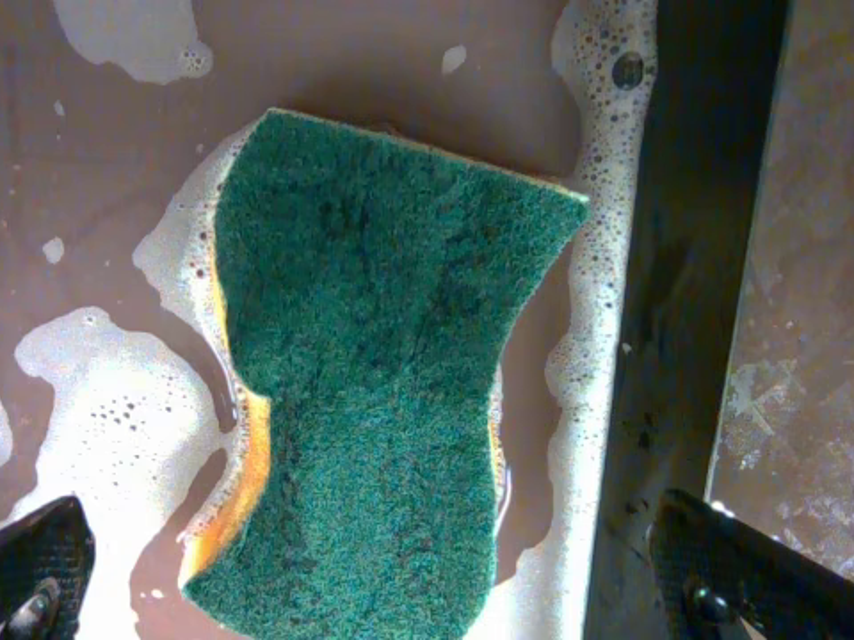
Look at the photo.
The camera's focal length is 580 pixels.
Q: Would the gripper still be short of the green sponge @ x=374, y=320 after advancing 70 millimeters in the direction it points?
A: No
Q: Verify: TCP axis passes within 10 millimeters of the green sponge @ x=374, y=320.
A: No
